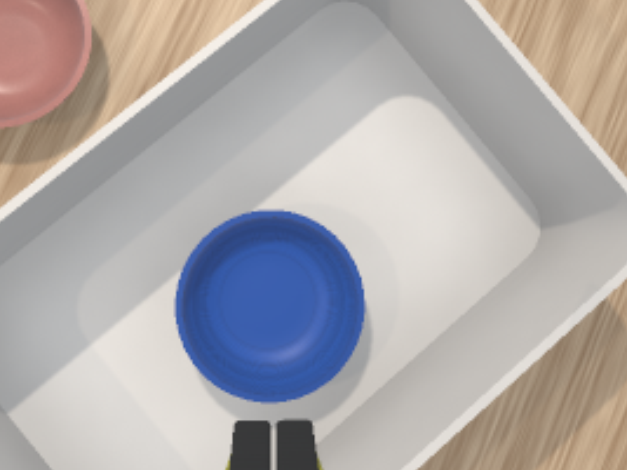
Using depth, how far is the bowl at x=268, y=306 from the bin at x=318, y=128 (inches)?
3.4 inches.
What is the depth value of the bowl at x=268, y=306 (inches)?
13.3 inches.
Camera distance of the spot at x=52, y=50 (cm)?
32.5 centimetres.
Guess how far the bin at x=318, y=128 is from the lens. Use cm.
34.3 centimetres.
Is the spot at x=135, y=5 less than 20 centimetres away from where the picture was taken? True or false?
False.
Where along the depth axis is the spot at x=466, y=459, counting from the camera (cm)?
35.7 centimetres.
